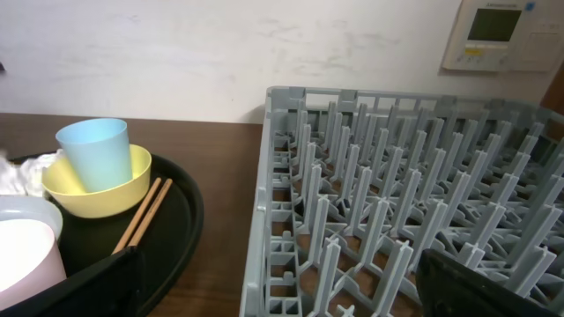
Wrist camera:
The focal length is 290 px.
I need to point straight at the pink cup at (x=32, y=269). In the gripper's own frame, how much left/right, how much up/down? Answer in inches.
The alignment correction needed for the pink cup at (x=32, y=269) in the end effector's frame is 6.5 inches to the left and 2.9 inches down.
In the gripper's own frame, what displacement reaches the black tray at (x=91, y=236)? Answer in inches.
You'd move 8.4 inches to the left, 5.6 inches down and 7.1 inches forward.
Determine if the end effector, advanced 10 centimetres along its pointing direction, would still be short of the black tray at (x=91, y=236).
yes
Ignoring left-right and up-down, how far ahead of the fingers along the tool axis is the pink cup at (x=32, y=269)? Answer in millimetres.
About 67 millimetres.
